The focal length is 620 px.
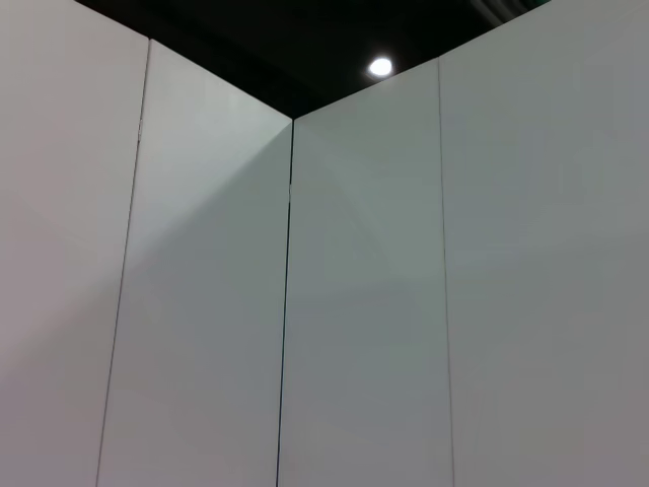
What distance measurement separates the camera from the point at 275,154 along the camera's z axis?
1408mm

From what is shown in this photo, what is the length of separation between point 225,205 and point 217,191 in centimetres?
3.3

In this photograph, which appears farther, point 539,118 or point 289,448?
point 289,448

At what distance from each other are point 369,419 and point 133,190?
591 millimetres

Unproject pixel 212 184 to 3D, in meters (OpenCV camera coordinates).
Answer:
(-0.213, -0.128, 1.250)

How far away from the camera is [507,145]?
105.9 centimetres

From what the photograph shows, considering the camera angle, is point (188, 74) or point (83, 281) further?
point (188, 74)

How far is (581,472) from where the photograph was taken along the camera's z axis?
848mm

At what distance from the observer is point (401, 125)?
124.1 centimetres

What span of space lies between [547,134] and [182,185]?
0.662 m

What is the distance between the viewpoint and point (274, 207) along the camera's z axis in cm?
136.9

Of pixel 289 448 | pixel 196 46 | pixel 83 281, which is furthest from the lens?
pixel 196 46

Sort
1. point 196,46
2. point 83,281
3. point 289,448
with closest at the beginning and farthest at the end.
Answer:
point 83,281
point 289,448
point 196,46

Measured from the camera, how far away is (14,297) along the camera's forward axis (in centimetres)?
91.5

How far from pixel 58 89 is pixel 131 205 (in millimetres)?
221

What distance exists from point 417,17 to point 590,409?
2.916 meters

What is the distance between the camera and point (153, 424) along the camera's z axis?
3.421 feet

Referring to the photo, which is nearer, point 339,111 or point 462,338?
point 462,338

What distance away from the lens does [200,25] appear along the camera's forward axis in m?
3.390

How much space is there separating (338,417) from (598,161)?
633 mm

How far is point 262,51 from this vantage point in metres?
3.560

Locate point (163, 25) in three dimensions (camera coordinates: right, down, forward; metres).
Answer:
(-0.832, -1.199, 3.370)

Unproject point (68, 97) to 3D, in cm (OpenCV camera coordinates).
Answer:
(-41.5, -24.9, 103.8)
